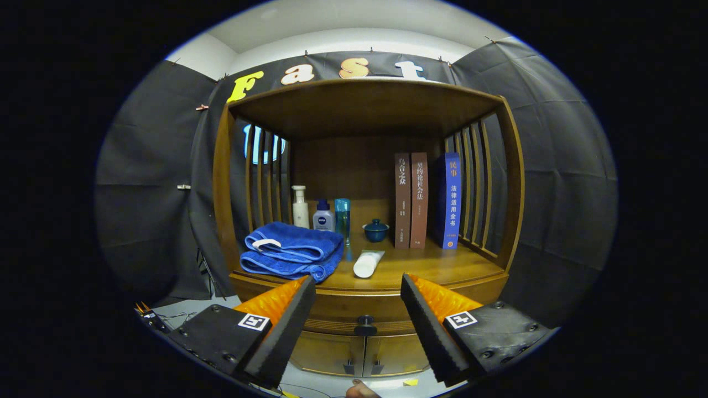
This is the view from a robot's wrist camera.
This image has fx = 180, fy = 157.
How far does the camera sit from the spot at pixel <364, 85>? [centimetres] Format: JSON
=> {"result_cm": 23.4}
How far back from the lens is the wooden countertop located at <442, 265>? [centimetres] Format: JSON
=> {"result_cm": 31.3}
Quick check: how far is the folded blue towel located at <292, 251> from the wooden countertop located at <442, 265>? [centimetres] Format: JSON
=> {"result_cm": 28.8}
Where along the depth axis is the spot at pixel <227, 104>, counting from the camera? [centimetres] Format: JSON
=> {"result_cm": 23.2}
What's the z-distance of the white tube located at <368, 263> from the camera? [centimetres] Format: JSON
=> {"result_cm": 28.8}
